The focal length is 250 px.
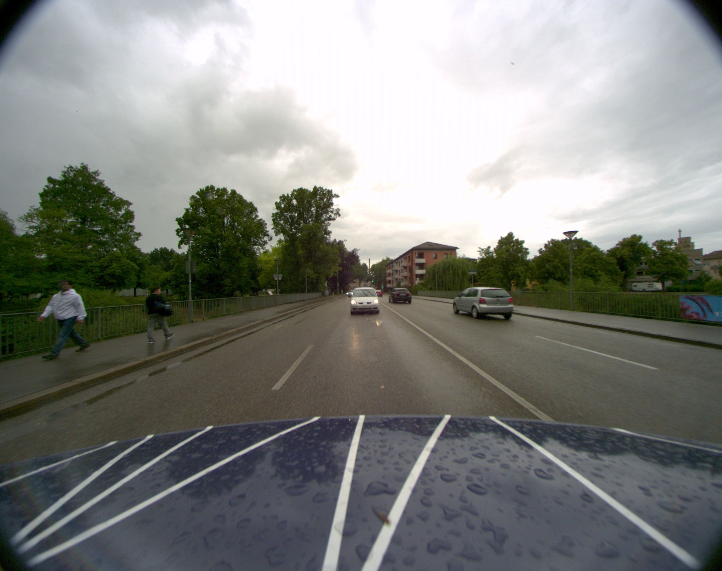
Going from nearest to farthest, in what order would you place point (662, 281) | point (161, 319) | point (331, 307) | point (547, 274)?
point (161, 319) → point (331, 307) → point (547, 274) → point (662, 281)

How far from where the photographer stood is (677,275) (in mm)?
56668

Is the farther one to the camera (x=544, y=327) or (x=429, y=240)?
(x=429, y=240)

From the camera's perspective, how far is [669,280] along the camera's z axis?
67.9 meters

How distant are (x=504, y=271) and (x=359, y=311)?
50687 mm

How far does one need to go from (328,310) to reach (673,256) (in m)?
81.6

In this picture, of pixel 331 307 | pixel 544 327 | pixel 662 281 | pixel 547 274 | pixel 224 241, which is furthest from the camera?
pixel 662 281

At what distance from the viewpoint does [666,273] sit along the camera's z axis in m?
56.9

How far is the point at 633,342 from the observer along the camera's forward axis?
7.15 meters

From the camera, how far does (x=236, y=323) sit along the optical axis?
463 inches

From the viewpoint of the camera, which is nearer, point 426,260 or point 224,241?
point 224,241

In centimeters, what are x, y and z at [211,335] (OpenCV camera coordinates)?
(-535, 168, 900)

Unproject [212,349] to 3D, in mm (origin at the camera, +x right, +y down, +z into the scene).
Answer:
(-4314, 1759, 7308)

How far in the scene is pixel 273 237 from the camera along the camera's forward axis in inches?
2038

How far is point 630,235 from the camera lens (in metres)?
57.9

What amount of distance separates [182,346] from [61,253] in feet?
172

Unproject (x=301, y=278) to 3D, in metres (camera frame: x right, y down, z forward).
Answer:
(-10.82, -1.76, 45.07)

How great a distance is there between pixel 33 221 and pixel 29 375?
55843 mm

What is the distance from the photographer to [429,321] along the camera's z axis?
11.2m

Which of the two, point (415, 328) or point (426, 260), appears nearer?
point (415, 328)

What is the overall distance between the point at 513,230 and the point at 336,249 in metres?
38.2

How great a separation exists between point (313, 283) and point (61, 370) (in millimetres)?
46152

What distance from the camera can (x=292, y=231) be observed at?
50.3m
